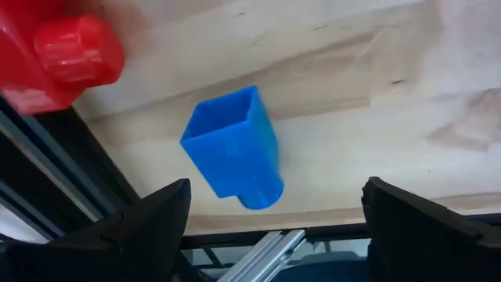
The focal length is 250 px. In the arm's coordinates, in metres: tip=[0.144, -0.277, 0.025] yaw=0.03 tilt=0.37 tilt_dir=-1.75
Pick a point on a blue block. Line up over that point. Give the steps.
Blue block: pixel (233, 146)
Going straight down, the gripper lands at: (276, 169)
Error right in the image ≈ -0.019 m
Error up in the image ≈ 0.017 m
Image right, in the arm's axes = (cos(yaw), sin(yaw)) = (cos(0.03), sin(0.03)) = (1.000, 0.030)
Image up, in the arm's axes = (-sin(yaw), cos(yaw)) = (-0.030, 1.000)
Move = error right * image right + error up * image up = -0.019 * (1.000, 0.030) + 0.017 * (-0.030, 1.000) = (-0.020, 0.016) m
Target = tip + move = (0.144, -0.277) + (-0.020, 0.016) = (0.124, -0.261) m
Length of the move = sqrt((-0.020)^2 + 0.016^2) = 0.026 m
Lined up to begin with (within 0.02 m)? 0.026 >= 0.02, so no
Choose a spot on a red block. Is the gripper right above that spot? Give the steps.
Red block: pixel (58, 58)
Going straight down, the gripper lands at: (276, 169)
Error right in the image ≈ -0.082 m
Error up in the image ≈ 0.050 m
Image right, in the arm's axes = (cos(yaw), sin(yaw)) = (cos(0.03), sin(0.03)) = (1.000, 0.030)
Image up, in the arm's axes = (-sin(yaw), cos(yaw)) = (-0.030, 1.000)
Move = error right * image right + error up * image up = -0.082 * (1.000, 0.030) + 0.050 * (-0.030, 1.000) = (-0.084, 0.048) m
Target = tip + move = (0.144, -0.277) + (-0.084, 0.048) = (0.060, -0.229) m
Length of the move = sqrt((-0.084)^2 + 0.048^2) = 0.097 m
Lined up (within 0.02 m)? 0.097 >= 0.02, so no
